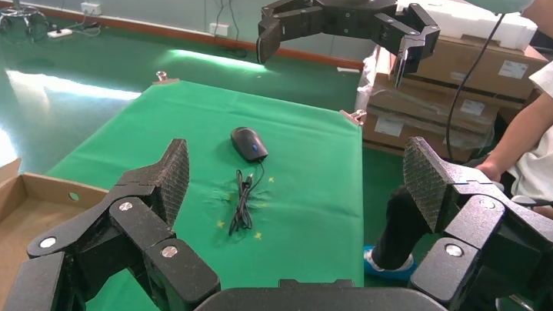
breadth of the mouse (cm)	5.9
